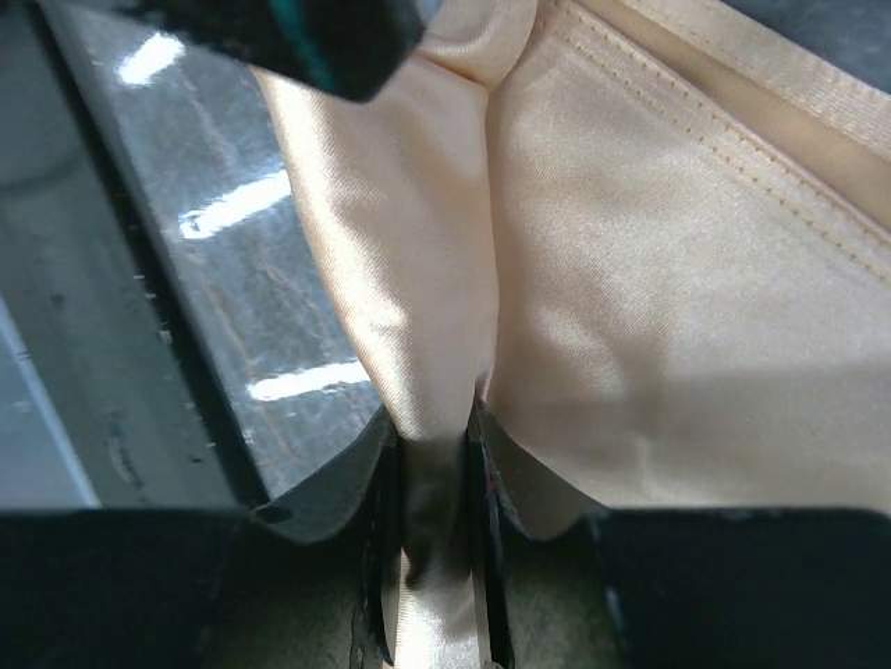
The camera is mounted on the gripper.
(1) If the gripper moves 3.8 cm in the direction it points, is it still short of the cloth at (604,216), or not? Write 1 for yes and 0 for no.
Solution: 0
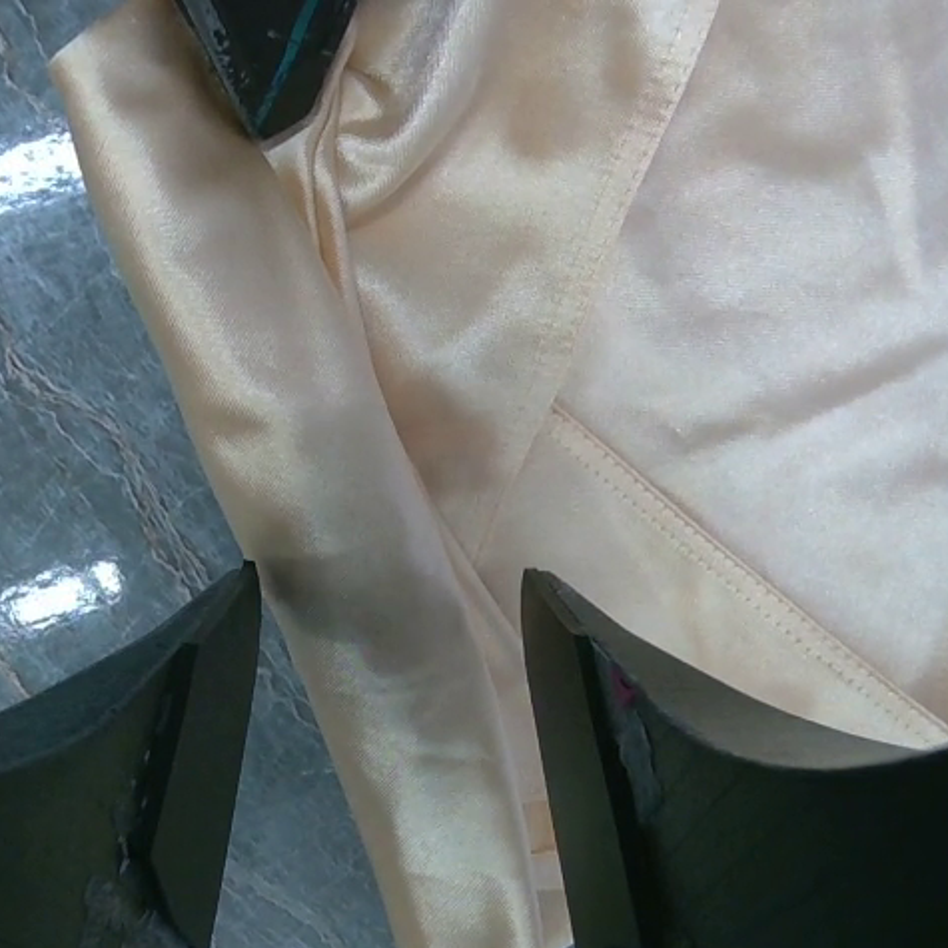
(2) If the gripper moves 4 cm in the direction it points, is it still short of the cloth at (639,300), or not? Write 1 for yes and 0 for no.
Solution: 1
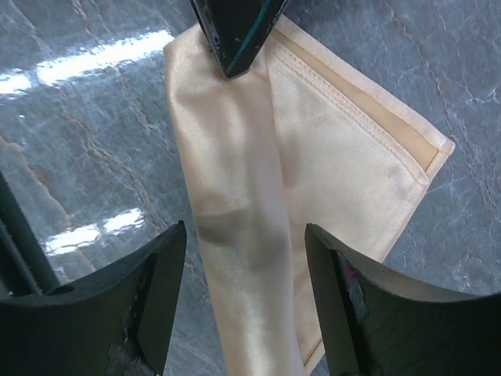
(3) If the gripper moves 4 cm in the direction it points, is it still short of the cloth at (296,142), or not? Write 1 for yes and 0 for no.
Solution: 1
